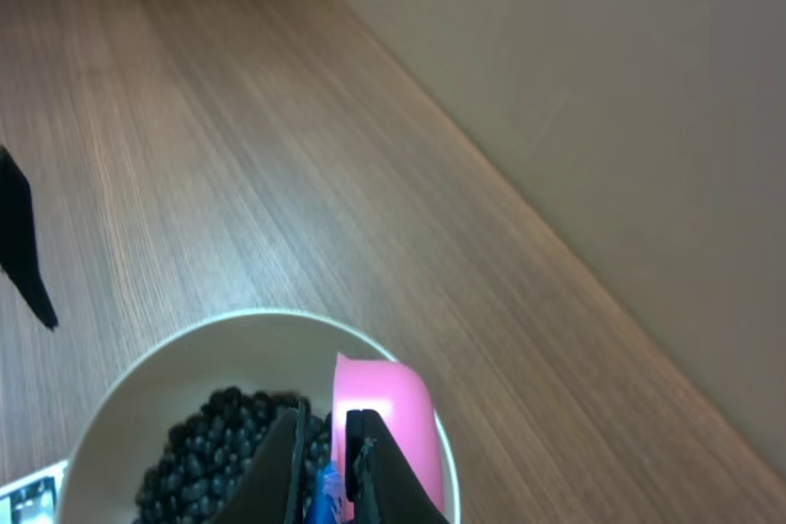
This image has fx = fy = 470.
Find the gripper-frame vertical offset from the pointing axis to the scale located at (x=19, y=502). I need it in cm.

16.1 centimetres down.

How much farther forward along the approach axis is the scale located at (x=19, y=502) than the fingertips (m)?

0.109 metres.

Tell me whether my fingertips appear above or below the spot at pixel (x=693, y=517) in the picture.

Above.

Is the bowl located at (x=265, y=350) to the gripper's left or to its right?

Left.

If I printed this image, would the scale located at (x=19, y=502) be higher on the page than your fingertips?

No.

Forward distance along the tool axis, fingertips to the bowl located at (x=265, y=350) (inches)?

5.8 inches.

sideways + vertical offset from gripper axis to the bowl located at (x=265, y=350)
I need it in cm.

3.9 centimetres left, then 8.4 centimetres down.

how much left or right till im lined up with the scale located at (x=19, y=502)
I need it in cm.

17.6 centimetres left.

